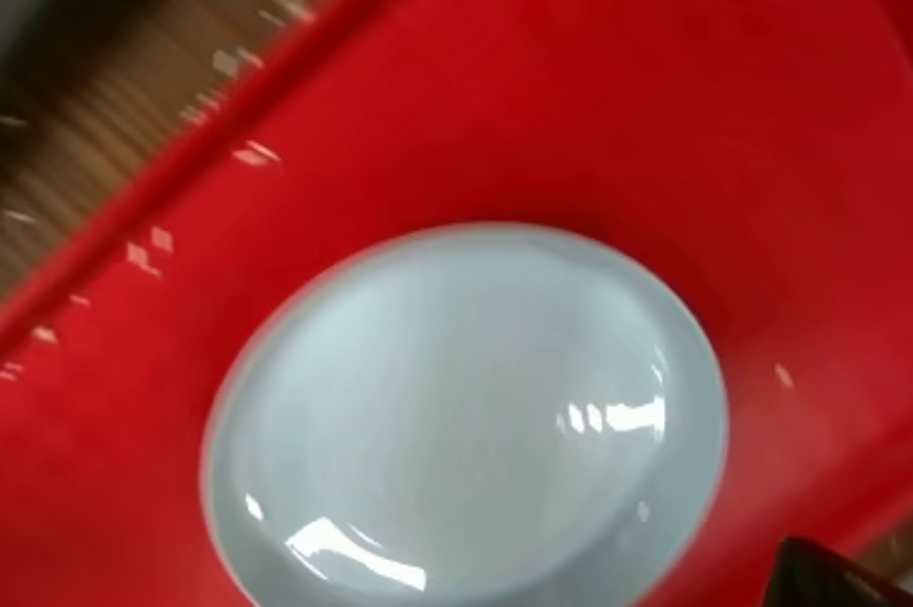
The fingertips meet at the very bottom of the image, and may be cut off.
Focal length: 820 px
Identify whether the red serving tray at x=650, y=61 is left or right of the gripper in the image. Right.
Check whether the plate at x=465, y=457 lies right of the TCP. Yes.
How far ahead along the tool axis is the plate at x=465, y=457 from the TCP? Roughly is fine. 17 centimeters.
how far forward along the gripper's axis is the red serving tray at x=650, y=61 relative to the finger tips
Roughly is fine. 19 centimeters.
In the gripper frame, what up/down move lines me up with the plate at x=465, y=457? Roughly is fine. 12 centimeters down.
